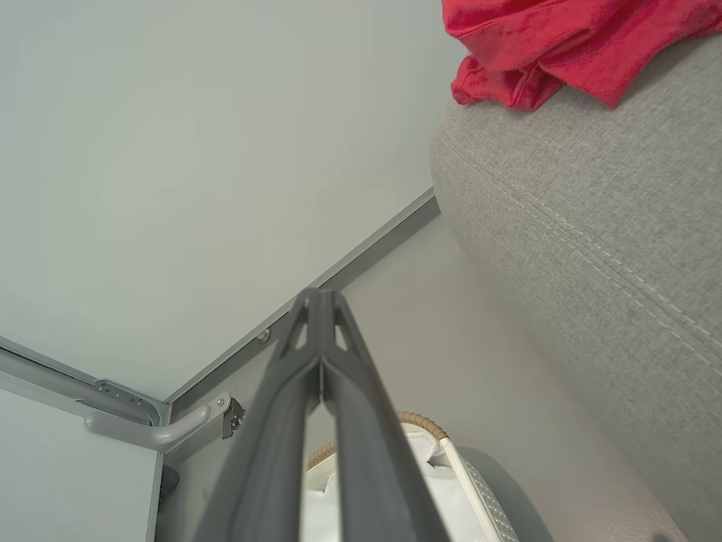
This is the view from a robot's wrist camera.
Who is nearer to the camera, the spot at pixel (673, 392) or the spot at pixel (534, 373)? the spot at pixel (673, 392)
Please report the distance between the lens and the spot at pixel (192, 22). (in inches) 18.4 inches
Could you tell me how far apart the spot at pixel (119, 259) and the spot at pixel (673, 392) really are? (in inches) 28.2 inches
Can you tell me whether the spot at pixel (164, 35) or the spot at pixel (119, 259) is closer to the camera? the spot at pixel (164, 35)
Is the camera more than 20 inches away from the spot at pixel (93, 379)? yes
How much distance separates the camera from the spot at pixel (192, 34)? (in inches) 18.6 inches
So how far is the spot at pixel (192, 34) from the spot at pixel (192, 22)? (in inches) 0.5 inches
